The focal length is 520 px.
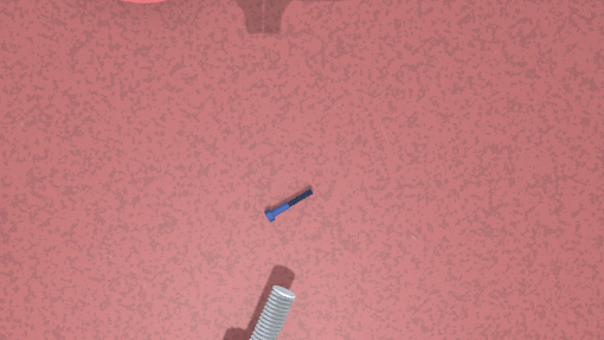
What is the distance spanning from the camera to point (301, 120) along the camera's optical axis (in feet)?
1.381

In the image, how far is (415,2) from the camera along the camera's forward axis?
0.423 m

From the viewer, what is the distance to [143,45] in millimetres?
411

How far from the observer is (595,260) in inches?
17.36

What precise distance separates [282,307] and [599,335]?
27.4cm

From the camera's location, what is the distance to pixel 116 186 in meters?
0.413

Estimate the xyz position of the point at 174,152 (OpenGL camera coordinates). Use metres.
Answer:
(-0.102, 0.014, -0.415)

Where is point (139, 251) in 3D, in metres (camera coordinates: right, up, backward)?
(-0.132, -0.066, -0.416)

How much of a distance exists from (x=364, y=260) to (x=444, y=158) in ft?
0.349

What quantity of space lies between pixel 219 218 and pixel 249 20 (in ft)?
0.524

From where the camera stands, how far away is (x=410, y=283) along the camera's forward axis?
1.416 feet

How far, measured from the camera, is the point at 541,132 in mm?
434

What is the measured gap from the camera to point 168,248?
0.418 m

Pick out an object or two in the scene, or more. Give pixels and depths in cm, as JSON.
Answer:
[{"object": "bolt", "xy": [286, 205], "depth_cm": 41.5}]

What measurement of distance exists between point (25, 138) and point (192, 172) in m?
0.135
